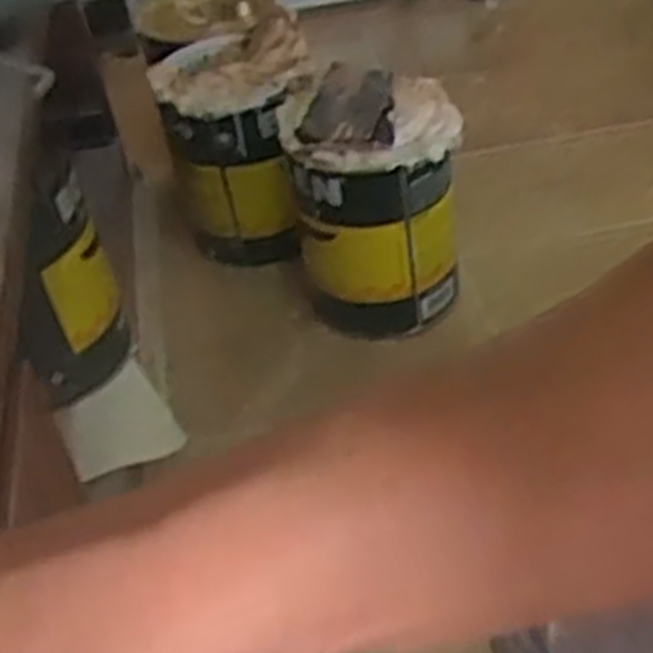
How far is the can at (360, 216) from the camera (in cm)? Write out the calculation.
Opposite edges: (375, 71), (374, 338)
True size ≈ 26.7 cm
Size in the image = √((375 - 374)² + (338 - 71)²) = 267 px
Focal length ≈ 1020 px
Depth = focal length × true size / size in the image = 1020 × 26.7 / 267 = 102.0 cm
